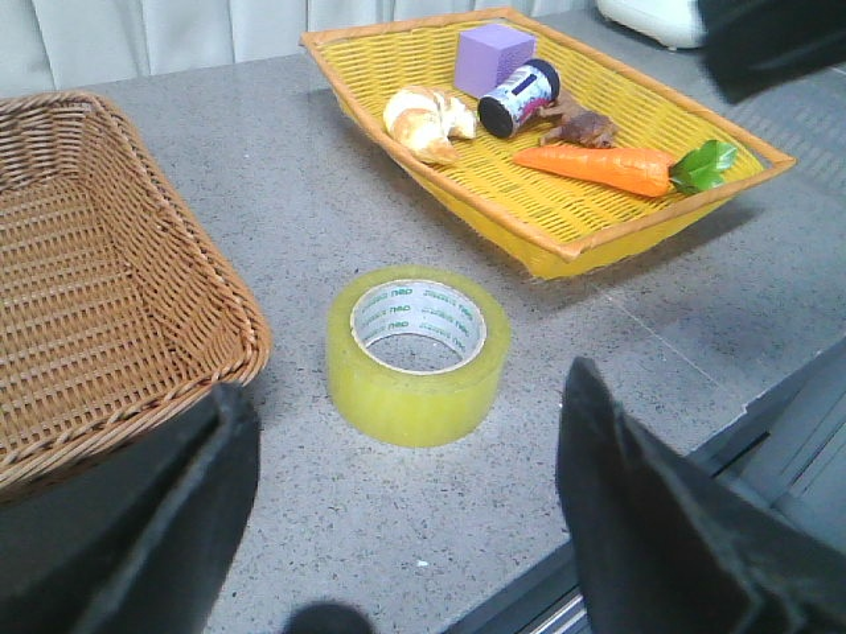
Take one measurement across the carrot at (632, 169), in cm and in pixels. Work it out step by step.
True size: about 15.3 cm
Edges: (551, 172), (729, 167)
Apparent size = sqrt((729 - 551)^2 + (172 - 167)^2) = 178 px
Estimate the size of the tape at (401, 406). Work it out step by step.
True size: about 11.7 cm
Edges: (418, 267), (418, 445)
Apparent size = 445 - 267 = 178 px
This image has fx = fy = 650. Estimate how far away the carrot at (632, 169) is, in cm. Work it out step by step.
Distance = focal length * true size / apparent size = 650 * 15.3 / 178 = 55.9 cm
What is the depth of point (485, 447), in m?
0.38
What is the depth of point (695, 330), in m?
0.48
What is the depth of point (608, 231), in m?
0.43
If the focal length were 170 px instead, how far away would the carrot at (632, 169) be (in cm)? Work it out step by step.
Distance = focal length * true size / apparent size = 170 * 15.3 / 178 = 14.6 cm
